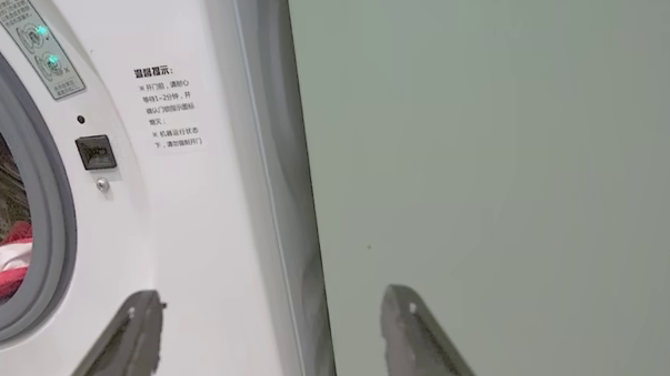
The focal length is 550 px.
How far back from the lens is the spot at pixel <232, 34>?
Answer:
0.285m
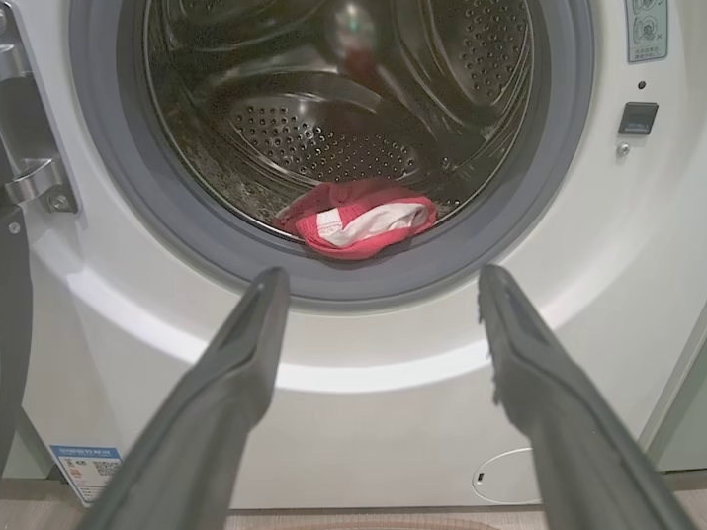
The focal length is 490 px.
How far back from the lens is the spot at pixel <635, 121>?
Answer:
0.311m
